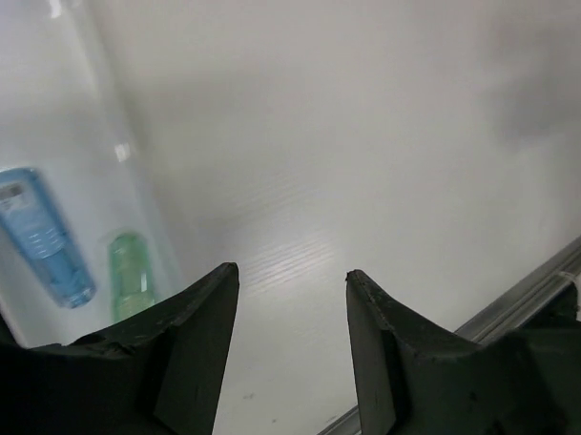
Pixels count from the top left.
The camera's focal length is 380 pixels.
> After a 11 centimeters push forward along its pointing axis, is the end effector still shy of the blue highlighter at x=31, y=218?
(a) No
(b) Yes
a
> left or right of the gripper, the blue highlighter at x=31, y=218?
(a) left
(b) right
a
